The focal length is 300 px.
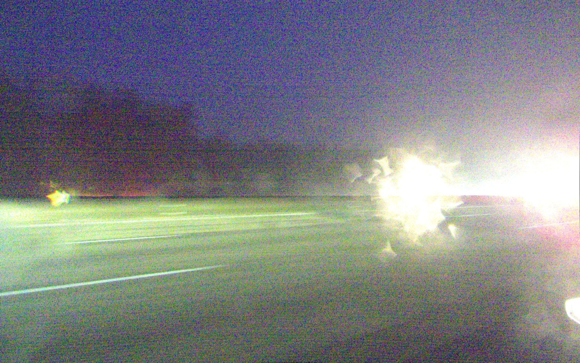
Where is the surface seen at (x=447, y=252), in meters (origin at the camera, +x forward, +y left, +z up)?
(6.82, -3.55, -1.50)

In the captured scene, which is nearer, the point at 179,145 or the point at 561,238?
the point at 561,238

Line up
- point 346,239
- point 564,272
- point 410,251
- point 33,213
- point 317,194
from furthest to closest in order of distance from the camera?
1. point 317,194
2. point 33,213
3. point 346,239
4. point 410,251
5. point 564,272

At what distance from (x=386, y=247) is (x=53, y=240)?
8.17m

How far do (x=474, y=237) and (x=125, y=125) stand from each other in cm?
4309

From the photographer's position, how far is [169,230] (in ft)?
29.5

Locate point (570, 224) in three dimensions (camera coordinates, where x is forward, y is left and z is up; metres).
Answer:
(11.75, -10.99, -1.54)

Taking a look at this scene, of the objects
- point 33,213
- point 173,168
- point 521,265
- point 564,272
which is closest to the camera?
point 564,272

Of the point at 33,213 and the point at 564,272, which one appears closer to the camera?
the point at 564,272

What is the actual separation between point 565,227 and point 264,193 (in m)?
14.1

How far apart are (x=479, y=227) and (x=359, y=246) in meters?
6.14

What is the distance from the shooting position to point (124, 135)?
133ft

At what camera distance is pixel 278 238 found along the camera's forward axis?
26.6ft

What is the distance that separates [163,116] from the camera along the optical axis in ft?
149

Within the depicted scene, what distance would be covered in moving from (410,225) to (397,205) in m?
9.63

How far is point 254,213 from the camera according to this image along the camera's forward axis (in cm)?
1452

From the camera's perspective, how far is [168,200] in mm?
13129

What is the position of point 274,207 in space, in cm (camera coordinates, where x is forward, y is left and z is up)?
(1564, 95, -121)

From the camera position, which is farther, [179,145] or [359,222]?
[179,145]

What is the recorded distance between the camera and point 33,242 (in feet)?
23.0

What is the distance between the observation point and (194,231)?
9080 millimetres

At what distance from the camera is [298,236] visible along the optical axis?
8.52 meters

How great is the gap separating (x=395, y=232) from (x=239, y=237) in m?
4.90
